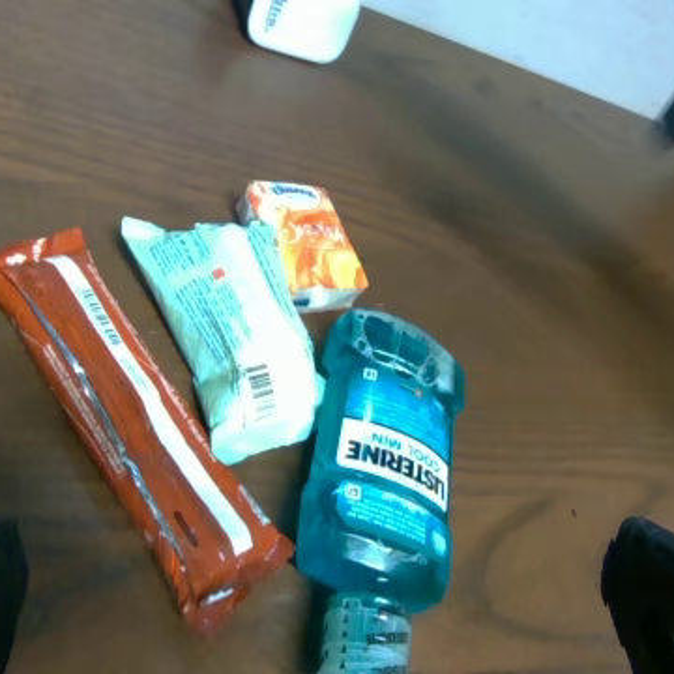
Input: What forward distance along the approach axis separates the fingertips from the packet near (218, 543), in m? Roughly is fine. Leave out the unit.
Output: 0.10
Input: Lateral offset, tool tip to the packet near (218, 543), in m? Roughly is fine.
Output: 0.03 left
